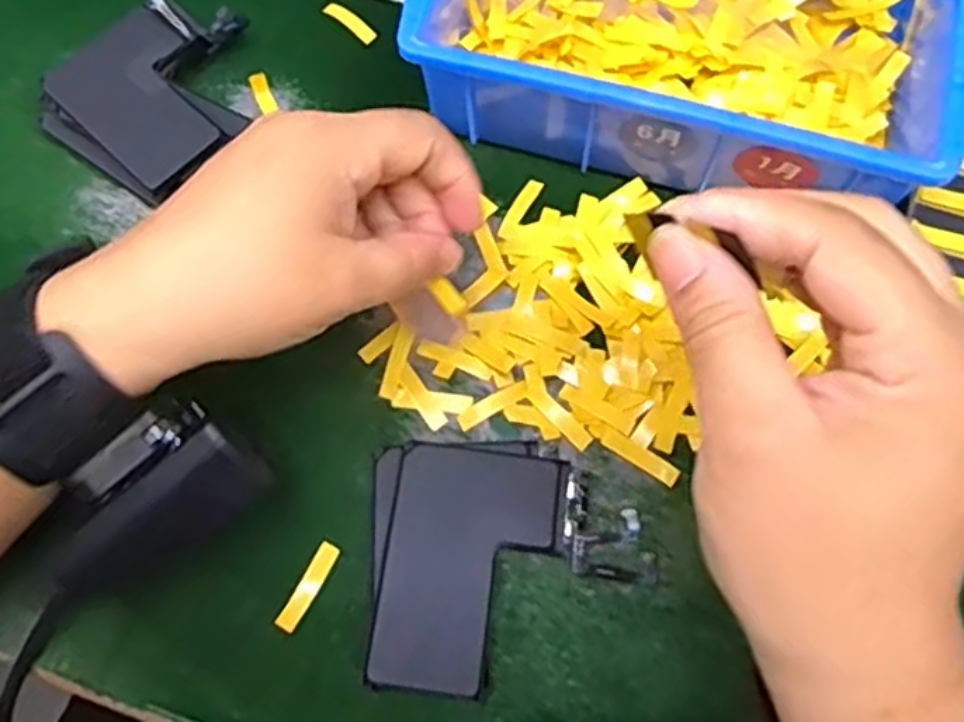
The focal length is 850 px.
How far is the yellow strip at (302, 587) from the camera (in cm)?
28.3
